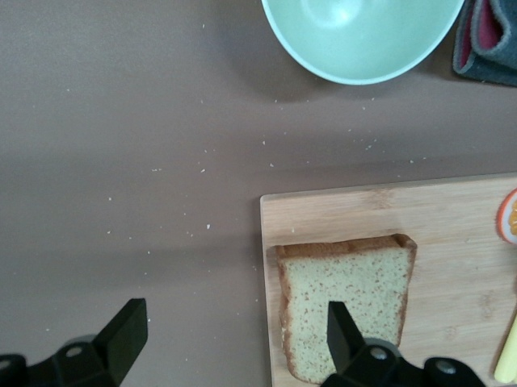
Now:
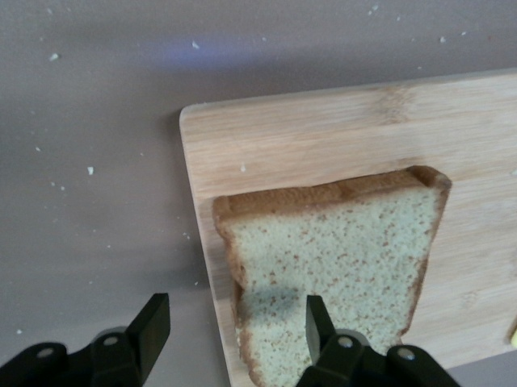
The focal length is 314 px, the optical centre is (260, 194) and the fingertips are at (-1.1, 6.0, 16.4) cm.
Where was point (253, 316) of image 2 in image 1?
[293, 320]
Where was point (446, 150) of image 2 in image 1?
[417, 225]
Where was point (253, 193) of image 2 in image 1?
[297, 245]
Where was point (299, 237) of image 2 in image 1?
[323, 272]
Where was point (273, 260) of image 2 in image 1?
[307, 284]
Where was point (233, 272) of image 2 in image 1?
[283, 290]
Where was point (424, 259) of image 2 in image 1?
[404, 293]
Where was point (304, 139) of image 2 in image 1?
[328, 216]
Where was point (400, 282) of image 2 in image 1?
[389, 308]
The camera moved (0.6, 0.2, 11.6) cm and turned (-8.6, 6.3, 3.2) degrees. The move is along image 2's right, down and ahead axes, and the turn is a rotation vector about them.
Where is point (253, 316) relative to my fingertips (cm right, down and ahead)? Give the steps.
Same point in image 1: (293, 320)
Lens distortion: small
Corrected for the turn = (293, 320) rotated by (8.6, -6.3, -3.2) degrees = (263, 266)
Disparity in y = 266 - 316 = -50 px
Pixels from centre = 266 - 194 = 72 px
Depth = (focal length * move down - pixels from centre * move ahead) / disparity = (314 * 0.2 - 72 * 11.6) / (-50) = (62.8 - 835.2) / (-50) = -772.4 / (-50) = 15.4 cm
Right of the camera = (x - centre x) * depth / focal length = (253 - 260) * 15.4 / 314 = -0.3 cm
Down from the camera = (y - centre y) * depth / focal length = (316 - 194) * 15.4 / 314 = 6.0 cm
From the fingertips = (right, down, depth) - fingertips = (-0.3, 6.0, 15.4) - (-1.1, 6.0, 16.4) = (0.8, 0.0, -1.0) cm
Between the fingers? yes
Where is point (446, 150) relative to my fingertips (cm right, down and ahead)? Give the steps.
Same point in image 1: (417, 225)
Lens distortion: small
Corrected for the turn = (417, 225) rotated by (8.6, -6.3, -3.2) degrees = (376, 170)
Disparity in x = 376 - 446 = -70 px
Pixels from centre = 376 - 260 = 116 px
Depth = (focal length * move right - pixels from centre * move ahead) / disparity = (314 * 0.6 - 116 * 11.6) / (-70) = (188.4 - 1345.6) / (-70) = -1157.2 / (-70) = 16.5 cm
Right of the camera = (x - centre x) * depth / focal length = (446 - 260) * 16.5 / 314 = 9.8 cm
Down from the camera = (y - centre y) * depth / focal length = (150 - 194) * 16.5 / 314 = -2.3 cm
From the fingertips = (right, down, depth) - fingertips = (9.8, -2.3, 16.5) - (-1.1, 6.0, 16.4) = (10.9, -8.3, 0.1) cm
Between the fingers? no
